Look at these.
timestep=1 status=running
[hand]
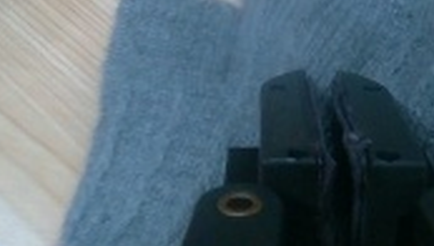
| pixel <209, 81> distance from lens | 4.9 inches |
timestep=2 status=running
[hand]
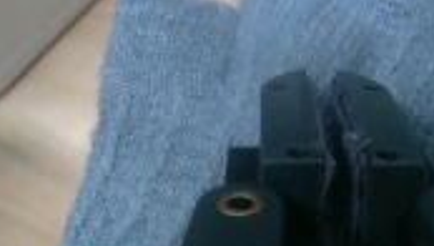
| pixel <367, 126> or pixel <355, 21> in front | pixel <367, 126> |
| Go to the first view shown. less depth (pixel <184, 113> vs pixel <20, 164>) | pixel <184, 113> |
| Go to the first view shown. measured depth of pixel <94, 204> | 5.0 inches |
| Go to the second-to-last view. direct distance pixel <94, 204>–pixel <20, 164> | 1.6 inches |
